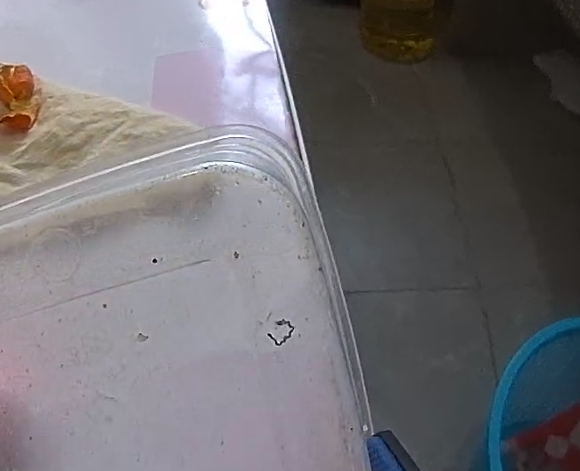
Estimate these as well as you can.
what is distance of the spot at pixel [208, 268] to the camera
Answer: That's 9.3 centimeters.
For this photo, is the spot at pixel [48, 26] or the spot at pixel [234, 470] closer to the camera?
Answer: the spot at pixel [234, 470]
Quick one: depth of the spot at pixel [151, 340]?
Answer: Roughly 8.9 centimeters from the viewpoint.
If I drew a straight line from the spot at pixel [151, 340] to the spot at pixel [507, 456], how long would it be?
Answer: About 51.3 centimeters, straight-line.
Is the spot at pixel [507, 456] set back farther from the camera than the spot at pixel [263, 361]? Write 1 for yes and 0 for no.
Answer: 1
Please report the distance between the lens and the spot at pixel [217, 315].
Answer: 9.2 centimeters from the camera.
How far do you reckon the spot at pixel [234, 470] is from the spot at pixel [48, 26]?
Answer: About 38.9 centimeters.
